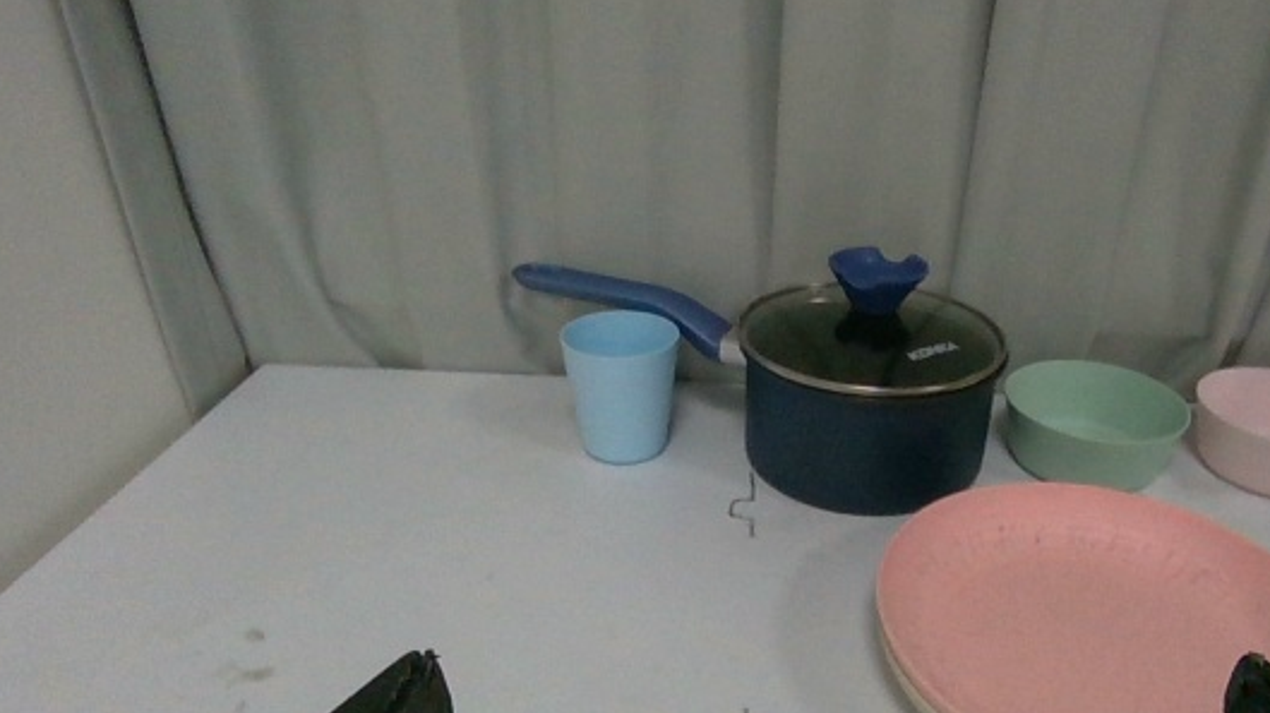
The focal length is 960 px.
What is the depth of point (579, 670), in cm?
46.6
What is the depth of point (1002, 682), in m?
0.45
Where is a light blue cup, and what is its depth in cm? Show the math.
Pixel: (625, 411)
Edges: (620, 310), (620, 462)
Apparent size = 462 − 310 = 152 px
True size ≈ 10.3 cm
Distance = focal length × true size ÷ apparent size = 960 × 10.3 ÷ 152 = 65.1 cm
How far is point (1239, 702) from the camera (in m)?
0.10
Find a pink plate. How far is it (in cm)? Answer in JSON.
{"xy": [1069, 625], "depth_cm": 48.7}
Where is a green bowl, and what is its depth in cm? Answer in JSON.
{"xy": [1095, 399], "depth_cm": 67.9}
